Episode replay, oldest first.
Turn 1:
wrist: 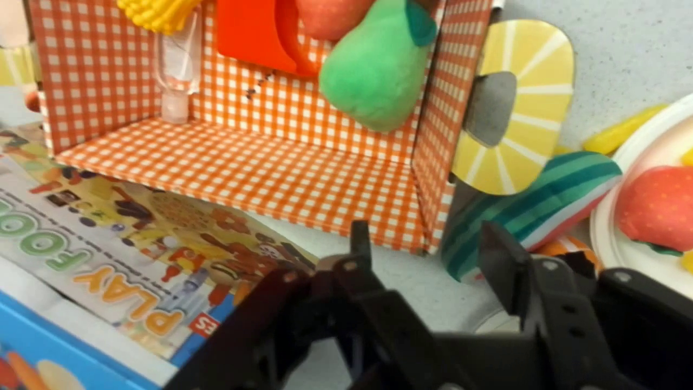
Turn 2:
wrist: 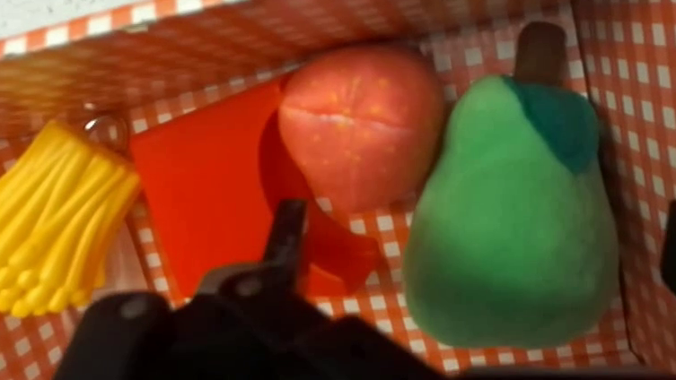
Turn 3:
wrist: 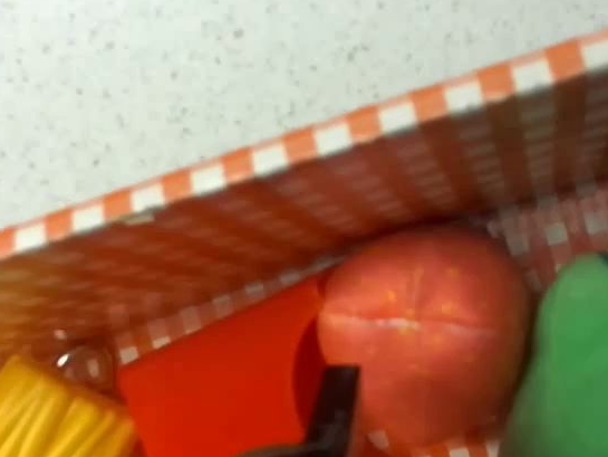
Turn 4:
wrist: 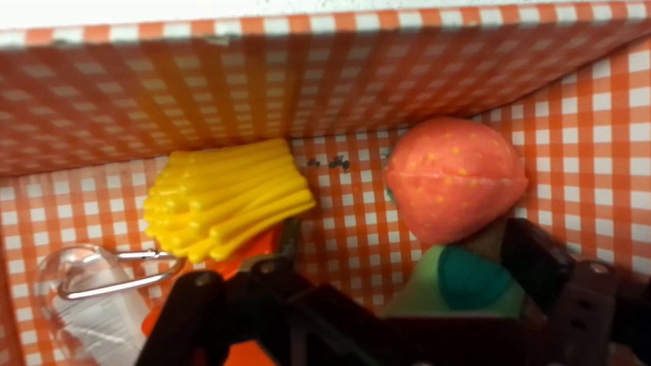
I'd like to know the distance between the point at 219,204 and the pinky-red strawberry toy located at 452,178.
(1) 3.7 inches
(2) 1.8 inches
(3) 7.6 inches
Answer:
1
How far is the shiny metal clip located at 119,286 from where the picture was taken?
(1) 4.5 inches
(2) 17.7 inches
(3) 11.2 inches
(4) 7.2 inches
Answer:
4
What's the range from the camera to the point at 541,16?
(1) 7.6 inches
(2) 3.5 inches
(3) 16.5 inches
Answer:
2
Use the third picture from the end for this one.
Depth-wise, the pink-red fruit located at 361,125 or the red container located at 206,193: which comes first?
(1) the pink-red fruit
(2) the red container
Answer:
1
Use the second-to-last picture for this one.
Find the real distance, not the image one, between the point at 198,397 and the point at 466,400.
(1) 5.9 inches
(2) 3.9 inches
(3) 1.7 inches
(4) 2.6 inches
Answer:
4
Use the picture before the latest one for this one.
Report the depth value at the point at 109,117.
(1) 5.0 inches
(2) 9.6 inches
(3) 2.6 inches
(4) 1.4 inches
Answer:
2
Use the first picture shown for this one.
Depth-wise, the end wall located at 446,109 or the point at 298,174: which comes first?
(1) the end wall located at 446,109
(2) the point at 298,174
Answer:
1
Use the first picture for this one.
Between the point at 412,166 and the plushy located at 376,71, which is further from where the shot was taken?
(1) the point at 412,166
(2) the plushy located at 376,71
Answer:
1
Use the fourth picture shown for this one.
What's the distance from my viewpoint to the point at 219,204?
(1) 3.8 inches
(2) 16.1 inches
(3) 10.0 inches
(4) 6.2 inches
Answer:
4
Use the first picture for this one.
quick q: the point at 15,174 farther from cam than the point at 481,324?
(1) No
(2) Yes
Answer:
1
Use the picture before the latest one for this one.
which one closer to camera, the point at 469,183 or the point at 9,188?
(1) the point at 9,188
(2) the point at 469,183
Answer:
2
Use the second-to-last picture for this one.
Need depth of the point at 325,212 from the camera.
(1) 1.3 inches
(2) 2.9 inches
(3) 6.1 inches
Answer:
3
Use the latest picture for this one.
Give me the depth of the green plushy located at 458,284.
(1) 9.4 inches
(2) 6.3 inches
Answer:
2
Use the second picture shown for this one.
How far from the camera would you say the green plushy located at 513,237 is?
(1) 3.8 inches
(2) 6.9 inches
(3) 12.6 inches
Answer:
2
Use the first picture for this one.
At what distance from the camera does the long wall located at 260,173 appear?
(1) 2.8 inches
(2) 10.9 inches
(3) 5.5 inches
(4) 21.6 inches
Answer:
2
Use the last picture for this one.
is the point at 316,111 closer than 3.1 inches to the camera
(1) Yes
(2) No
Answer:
2
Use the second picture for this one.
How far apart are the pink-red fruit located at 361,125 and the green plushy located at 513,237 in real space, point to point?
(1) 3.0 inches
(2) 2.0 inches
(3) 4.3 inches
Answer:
2
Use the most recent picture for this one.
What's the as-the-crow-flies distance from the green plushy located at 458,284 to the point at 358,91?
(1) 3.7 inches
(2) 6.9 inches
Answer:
1
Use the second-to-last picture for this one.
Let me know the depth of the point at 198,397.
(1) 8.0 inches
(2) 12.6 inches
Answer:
1
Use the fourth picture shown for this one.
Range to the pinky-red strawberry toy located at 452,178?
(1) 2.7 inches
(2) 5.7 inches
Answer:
2
